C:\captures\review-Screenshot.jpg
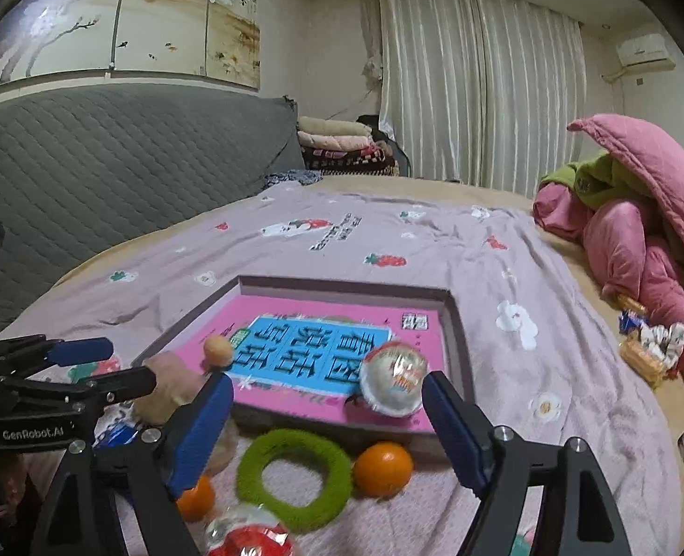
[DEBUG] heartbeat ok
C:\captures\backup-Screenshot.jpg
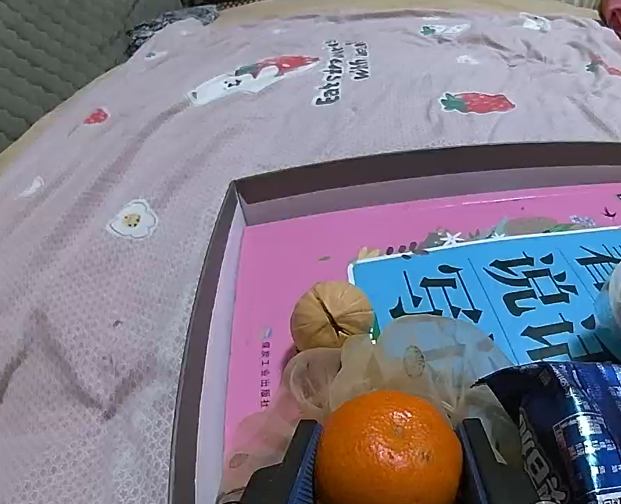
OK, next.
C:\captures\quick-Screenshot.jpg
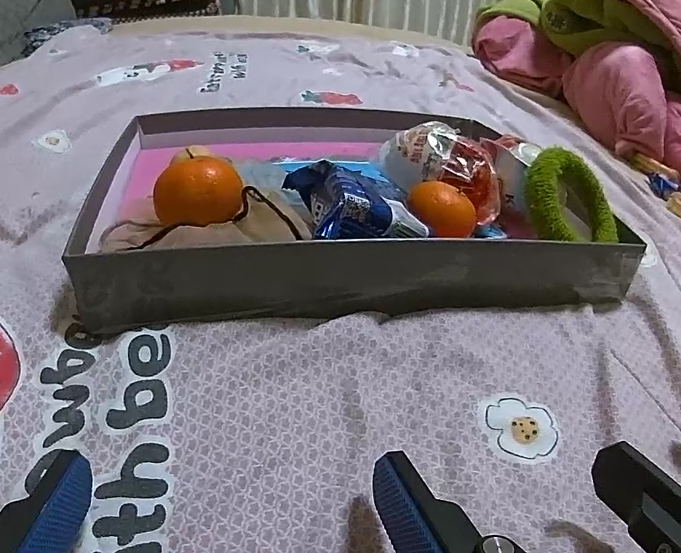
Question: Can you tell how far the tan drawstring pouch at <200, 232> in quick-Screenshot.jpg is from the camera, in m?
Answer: 0.17

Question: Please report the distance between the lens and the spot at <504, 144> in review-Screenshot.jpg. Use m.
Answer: 2.19

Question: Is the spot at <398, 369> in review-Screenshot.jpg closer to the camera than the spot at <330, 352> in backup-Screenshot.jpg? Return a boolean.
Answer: False

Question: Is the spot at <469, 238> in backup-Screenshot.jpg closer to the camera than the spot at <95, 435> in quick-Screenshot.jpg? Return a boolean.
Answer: False

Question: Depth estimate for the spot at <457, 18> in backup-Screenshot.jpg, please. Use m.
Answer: 0.66

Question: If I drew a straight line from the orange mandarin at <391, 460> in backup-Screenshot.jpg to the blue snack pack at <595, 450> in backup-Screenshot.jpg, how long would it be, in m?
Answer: 0.05

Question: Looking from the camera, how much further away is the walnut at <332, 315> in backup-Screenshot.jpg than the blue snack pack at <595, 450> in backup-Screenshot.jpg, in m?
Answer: 0.07

